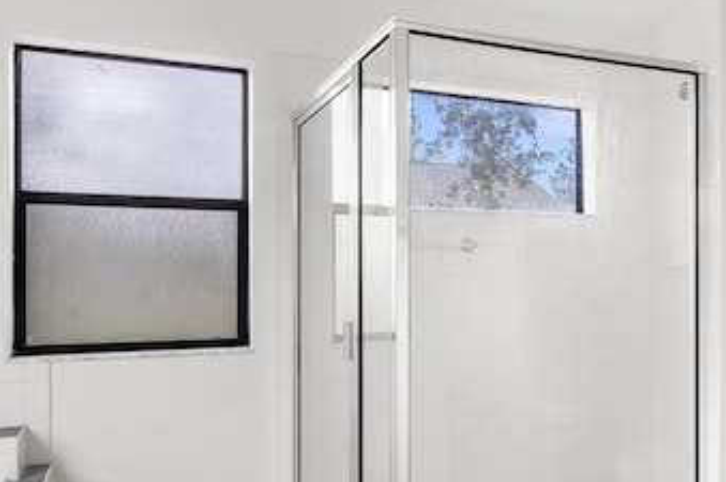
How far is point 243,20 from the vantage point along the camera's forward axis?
246 cm

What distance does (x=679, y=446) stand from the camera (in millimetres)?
2022

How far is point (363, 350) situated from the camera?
1.82 metres

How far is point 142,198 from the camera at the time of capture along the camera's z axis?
7.78 feet

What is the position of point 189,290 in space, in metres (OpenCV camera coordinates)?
(-0.70, 0.20, 2.44)

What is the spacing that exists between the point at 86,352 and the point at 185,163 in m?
0.83

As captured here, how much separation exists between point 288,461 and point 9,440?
1.02 m

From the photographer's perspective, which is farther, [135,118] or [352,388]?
[135,118]

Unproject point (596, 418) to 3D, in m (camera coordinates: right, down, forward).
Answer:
(0.78, 0.60, 2.04)

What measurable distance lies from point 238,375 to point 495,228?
118cm

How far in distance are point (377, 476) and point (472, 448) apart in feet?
1.15

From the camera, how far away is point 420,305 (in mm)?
1740

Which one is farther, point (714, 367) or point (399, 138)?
point (714, 367)

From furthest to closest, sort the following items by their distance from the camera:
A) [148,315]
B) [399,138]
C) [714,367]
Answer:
[148,315], [714,367], [399,138]

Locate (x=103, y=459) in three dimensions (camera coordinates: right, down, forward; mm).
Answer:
(-964, 813, 2190)

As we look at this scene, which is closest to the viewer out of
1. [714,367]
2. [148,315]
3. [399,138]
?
[399,138]

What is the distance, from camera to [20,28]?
7.13ft

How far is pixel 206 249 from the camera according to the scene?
8.12ft

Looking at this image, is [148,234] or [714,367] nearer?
[714,367]

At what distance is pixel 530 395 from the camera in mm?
2020

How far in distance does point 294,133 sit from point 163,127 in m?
0.52

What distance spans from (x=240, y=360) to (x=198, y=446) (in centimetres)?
37

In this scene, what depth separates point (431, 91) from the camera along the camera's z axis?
1765mm
